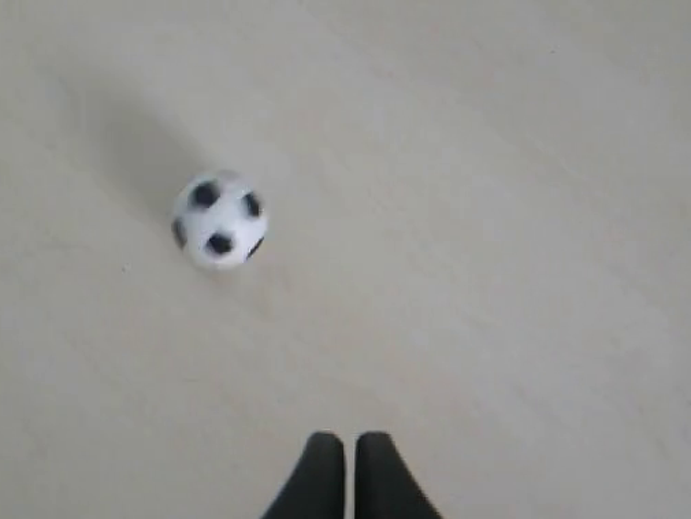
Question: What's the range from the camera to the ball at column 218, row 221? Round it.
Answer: ~0.26 metres

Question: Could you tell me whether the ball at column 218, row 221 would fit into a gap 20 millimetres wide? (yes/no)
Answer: no

